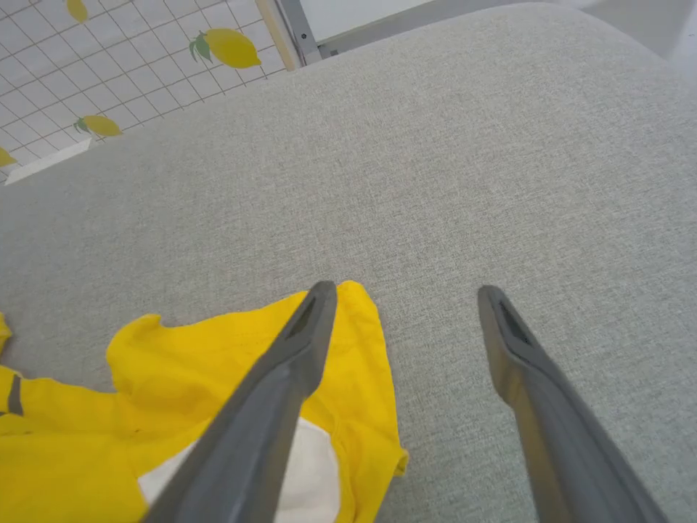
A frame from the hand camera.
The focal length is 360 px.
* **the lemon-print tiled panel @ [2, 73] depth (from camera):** 69.0 cm
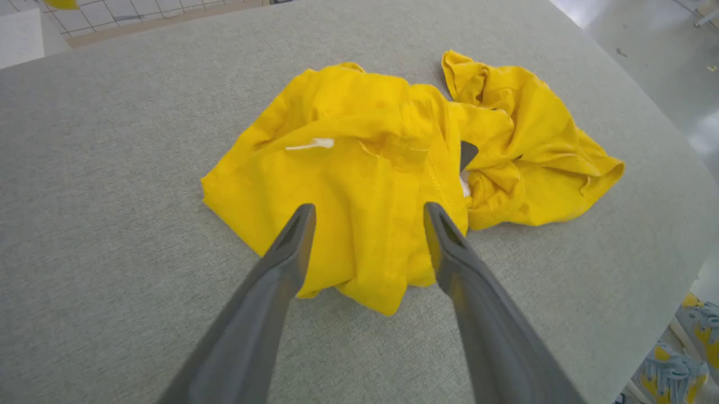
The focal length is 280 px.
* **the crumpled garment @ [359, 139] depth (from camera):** 14.3 cm
